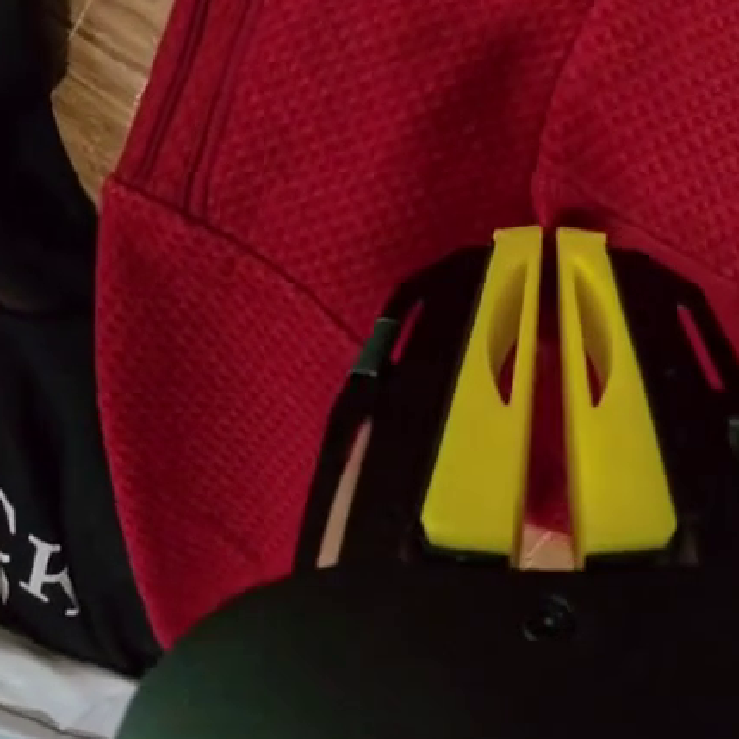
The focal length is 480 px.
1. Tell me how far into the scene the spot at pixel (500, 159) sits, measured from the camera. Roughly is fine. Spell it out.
One hundred seventy-one millimetres
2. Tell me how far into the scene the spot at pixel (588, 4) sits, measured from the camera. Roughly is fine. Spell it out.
One hundred thirty-four millimetres
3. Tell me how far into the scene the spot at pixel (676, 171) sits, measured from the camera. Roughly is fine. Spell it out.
One hundred fifty-two millimetres
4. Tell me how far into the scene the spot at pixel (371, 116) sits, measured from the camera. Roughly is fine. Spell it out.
One hundred seventy-five millimetres
